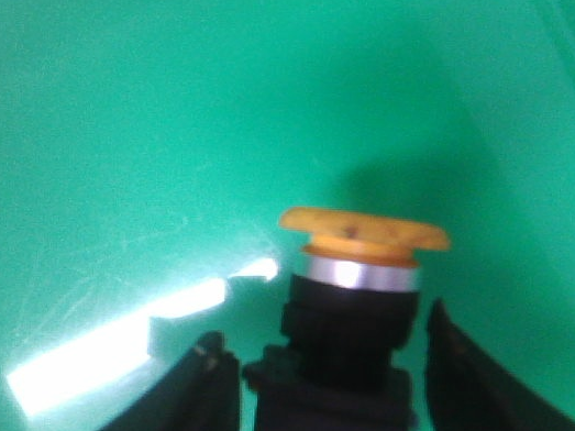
Input: Question for the scene: gripper goes 2 cm ahead in its facing direction — is the green belt located at (137,112) still beyond it? Return JSON.
Output: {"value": true}
Input: Determine whether the gripper is lined up with the green belt located at (137,112) to a tolerance of 4 cm. Return JSON.
Output: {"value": false}
